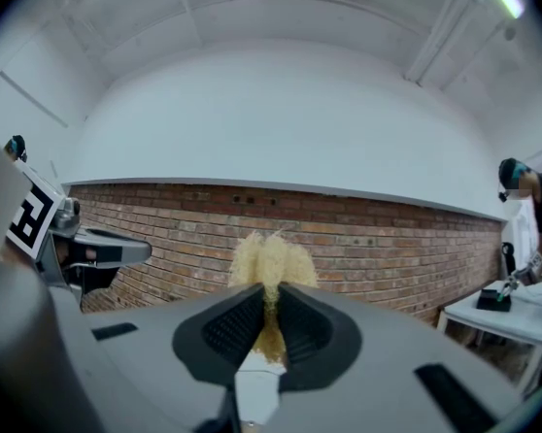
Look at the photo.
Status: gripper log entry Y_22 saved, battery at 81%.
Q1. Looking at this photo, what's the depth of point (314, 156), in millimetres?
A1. 636mm

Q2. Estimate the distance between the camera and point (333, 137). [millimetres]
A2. 653mm

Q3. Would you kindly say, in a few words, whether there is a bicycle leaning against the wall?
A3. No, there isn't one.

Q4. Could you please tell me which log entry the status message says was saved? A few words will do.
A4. Log entry Y_22

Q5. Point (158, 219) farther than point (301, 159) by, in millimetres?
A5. 114mm

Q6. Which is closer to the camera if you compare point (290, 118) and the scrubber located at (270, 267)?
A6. the scrubber located at (270, 267)

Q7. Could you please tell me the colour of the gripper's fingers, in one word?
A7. Black

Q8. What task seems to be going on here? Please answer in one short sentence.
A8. The gripper seems to be holding up a pale yellow, fibrous item above a table.

